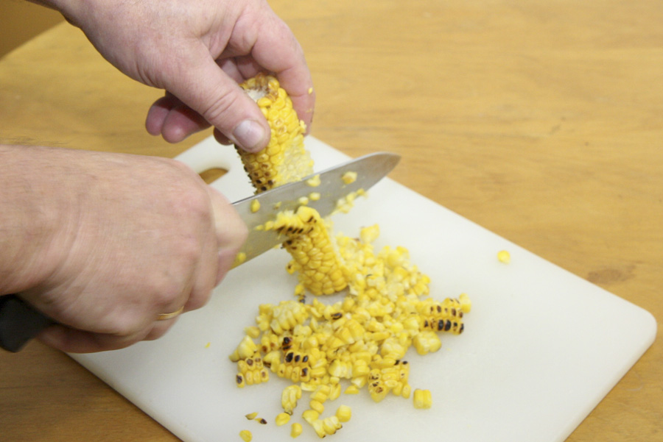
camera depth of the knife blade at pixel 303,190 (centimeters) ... 54.4
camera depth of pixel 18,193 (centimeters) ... 39.6
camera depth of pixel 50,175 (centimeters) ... 40.6
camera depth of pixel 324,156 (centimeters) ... 66.5
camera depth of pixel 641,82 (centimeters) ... 70.3
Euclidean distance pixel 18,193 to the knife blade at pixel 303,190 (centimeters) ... 19.4
